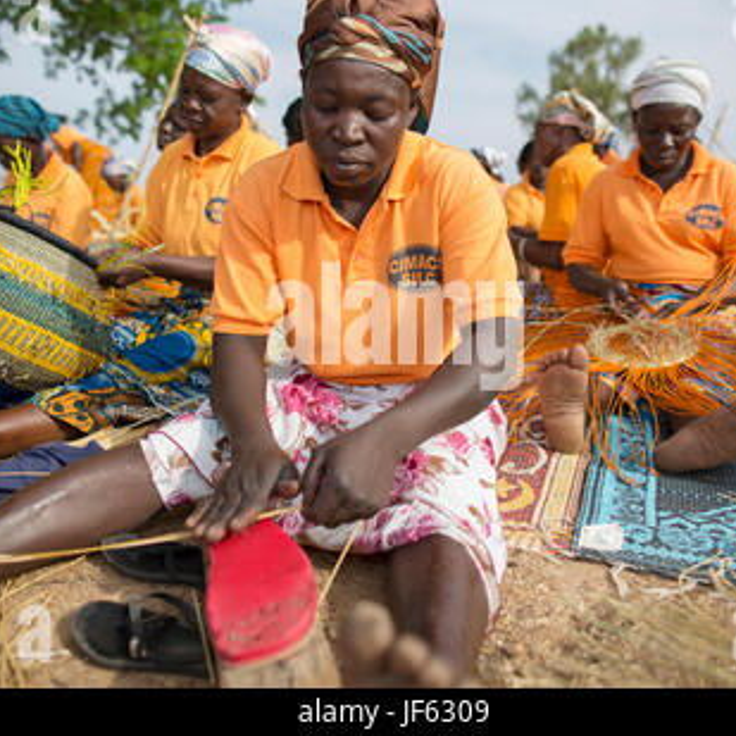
How much is the distance from the head wrap located at column 229, row 55 to the flip-flop located at column 141, row 637?
about 4.8 feet
What is the depth value of point column 687, row 182?
about 7.3 feet
Any idea how far point column 172, row 356 is from point column 29, row 127?
about 4.0 feet
Roughly how far is point column 439, row 539 from point column 687, row 182 in the actual scene?
about 4.9 feet
Let me know the depth of the flip-flop located at column 141, row 637.
about 3.8 feet
Is the head wrap located at column 229, row 55 nearer than 9.4 feet to the camera or not? Reply YES or NO.
YES
